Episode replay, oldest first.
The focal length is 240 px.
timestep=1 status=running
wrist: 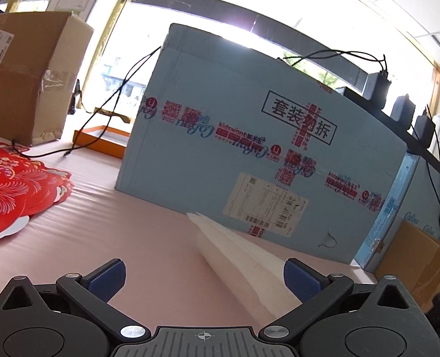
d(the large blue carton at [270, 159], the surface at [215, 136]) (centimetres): 9.2
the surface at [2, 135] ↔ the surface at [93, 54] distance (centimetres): 181.0
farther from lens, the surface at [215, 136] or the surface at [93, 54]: surface at [93, 54]
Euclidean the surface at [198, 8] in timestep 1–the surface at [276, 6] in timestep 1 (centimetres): 109.4
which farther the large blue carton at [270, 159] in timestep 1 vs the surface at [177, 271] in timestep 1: large blue carton at [270, 159] in timestep 1
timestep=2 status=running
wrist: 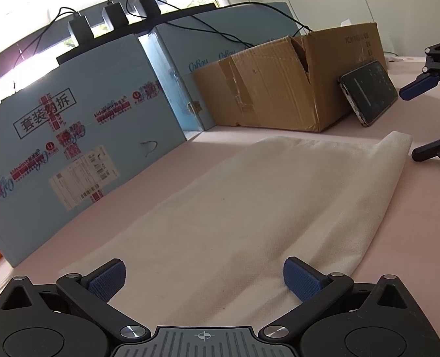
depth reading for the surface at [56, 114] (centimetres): 37.3
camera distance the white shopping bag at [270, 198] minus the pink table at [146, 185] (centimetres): -17.4
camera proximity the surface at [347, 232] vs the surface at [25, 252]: surface at [347, 232]
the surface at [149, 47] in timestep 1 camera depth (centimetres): 286.4
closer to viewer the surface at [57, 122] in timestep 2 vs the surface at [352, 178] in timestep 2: surface at [352, 178] in timestep 2
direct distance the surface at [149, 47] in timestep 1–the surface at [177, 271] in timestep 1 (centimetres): 335.2
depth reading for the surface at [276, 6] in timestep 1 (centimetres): 278.9
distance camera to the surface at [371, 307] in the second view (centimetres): 6.1
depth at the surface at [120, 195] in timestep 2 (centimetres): 41.2
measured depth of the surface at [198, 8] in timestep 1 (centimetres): 285.4
